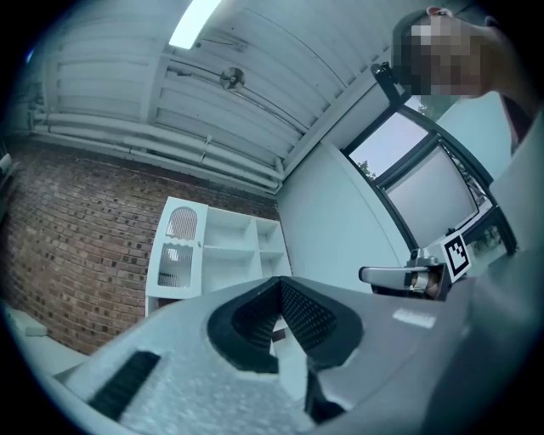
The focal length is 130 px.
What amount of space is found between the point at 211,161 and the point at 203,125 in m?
0.506

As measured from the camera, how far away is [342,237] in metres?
1.044

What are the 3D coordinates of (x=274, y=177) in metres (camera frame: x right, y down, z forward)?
(0.011, -0.523, 1.734)

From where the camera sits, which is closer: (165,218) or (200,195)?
(165,218)

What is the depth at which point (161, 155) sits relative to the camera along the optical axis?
104.6 centimetres

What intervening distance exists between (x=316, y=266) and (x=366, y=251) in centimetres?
49.9

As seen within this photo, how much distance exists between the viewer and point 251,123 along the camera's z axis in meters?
1.348

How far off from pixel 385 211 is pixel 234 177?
1.590 metres

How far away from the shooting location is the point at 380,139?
1078mm

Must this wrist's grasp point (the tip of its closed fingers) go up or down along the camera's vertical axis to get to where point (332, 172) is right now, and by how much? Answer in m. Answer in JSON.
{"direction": "up", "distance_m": 0.520}

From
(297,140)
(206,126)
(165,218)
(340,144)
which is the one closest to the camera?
(165,218)

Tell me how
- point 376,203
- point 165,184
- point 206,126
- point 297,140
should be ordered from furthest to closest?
1. point 297,140
2. point 206,126
3. point 165,184
4. point 376,203

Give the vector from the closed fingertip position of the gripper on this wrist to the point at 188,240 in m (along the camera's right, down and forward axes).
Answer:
(-0.548, 0.106, 0.601)

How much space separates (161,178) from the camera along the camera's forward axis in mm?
1103

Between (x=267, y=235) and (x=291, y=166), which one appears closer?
(x=267, y=235)

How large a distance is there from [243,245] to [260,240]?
210 millimetres

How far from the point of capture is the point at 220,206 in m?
1.381

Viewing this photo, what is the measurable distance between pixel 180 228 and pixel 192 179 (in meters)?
0.870

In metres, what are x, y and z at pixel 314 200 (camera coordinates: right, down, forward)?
(0.450, -0.175, 1.403)

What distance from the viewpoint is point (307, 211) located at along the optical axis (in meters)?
1.455

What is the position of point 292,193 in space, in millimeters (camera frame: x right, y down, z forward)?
(256, -307, 1732)

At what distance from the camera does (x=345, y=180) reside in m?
1.120

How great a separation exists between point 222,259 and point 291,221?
959 mm

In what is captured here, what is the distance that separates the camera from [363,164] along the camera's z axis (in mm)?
1227

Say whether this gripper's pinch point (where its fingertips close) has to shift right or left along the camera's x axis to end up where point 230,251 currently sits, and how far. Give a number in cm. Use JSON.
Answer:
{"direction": "left", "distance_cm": 32.7}

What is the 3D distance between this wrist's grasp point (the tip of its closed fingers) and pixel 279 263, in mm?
1118

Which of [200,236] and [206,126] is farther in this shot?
[206,126]
